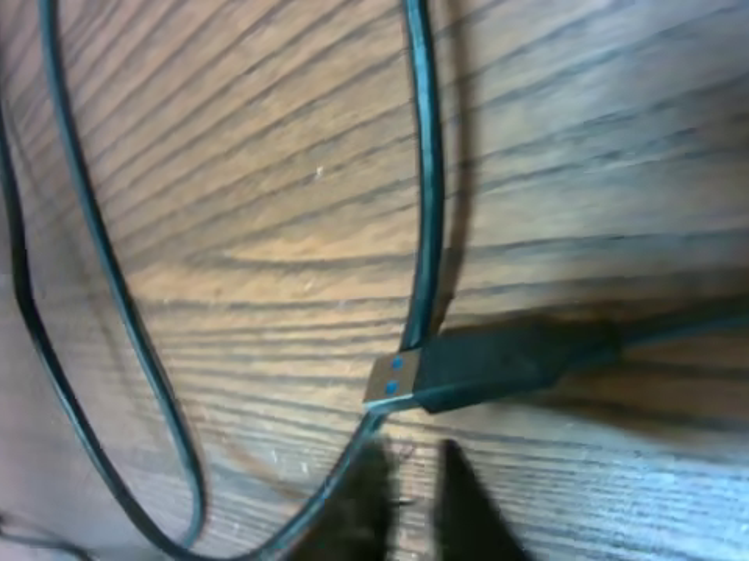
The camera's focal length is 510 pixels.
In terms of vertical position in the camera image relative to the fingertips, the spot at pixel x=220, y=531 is further down.
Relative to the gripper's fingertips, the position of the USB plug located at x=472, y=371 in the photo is higher.
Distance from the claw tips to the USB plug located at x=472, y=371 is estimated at 2.1 centimeters.
